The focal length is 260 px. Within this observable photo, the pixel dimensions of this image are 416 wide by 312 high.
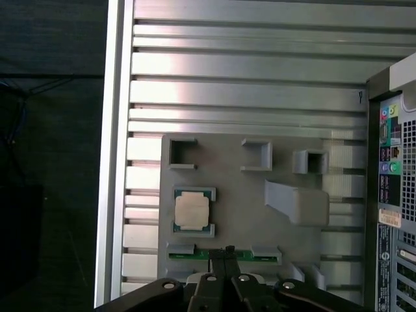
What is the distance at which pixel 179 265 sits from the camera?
343 mm

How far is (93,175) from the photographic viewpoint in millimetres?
1213

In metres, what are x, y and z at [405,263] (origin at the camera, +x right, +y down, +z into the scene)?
(0.240, 0.127, 0.308)

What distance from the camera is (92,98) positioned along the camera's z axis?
48.45 inches

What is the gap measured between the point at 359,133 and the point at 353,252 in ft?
0.538

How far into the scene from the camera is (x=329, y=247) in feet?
1.152

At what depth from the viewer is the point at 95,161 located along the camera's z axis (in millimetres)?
1217

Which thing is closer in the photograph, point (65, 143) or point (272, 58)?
point (272, 58)

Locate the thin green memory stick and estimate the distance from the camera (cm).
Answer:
(245, 256), 32.7 cm

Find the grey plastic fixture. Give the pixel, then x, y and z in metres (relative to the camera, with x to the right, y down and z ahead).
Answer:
(240, 195), at (0.046, 0.050, 0.346)

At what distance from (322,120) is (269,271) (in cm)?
21.8

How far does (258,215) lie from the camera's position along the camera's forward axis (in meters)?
0.345

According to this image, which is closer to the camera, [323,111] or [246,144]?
[246,144]

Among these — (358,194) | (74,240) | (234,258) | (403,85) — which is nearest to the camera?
(234,258)

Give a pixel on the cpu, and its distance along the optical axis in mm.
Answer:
[193, 210], 331 mm

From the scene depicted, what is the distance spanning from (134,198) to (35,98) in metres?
1.190

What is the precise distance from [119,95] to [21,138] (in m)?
1.155

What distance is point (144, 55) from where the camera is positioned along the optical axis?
0.360 m

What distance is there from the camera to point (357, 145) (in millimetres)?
356

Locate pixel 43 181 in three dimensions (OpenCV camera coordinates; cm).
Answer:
(-77.6, 10.6, 121.3)
